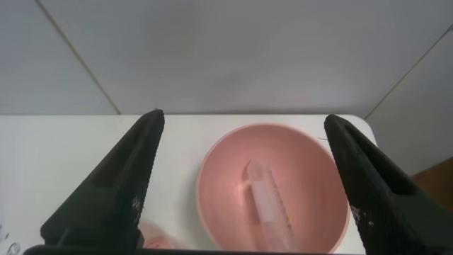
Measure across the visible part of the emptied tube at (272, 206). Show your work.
True size ≈ 3.3 cm
Edge pixels: (257, 211), (283, 204)
Apparent size = √((283 − 257)² + (211 − 204)²) = 27 px
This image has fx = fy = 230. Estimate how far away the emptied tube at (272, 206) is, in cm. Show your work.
Depth = focal length × true size / apparent size = 230 × 3.3 / 27 = 28.1 cm
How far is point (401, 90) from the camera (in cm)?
32.3
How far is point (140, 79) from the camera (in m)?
0.294
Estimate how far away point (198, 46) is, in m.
0.249
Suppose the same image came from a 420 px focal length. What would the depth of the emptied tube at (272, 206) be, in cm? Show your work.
Depth = focal length × true size / apparent size = 420 × 3.3 / 27 = 51.3 cm
